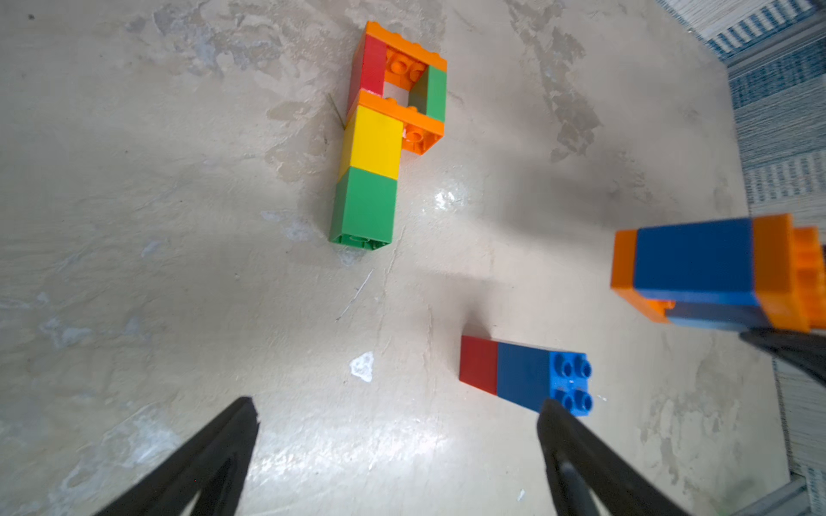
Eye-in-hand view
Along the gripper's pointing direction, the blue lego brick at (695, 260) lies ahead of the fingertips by 5.0 cm.
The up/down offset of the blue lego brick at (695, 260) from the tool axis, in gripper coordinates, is 2.6 cm up.
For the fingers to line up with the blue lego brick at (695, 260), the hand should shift 13.2 cm to the right.
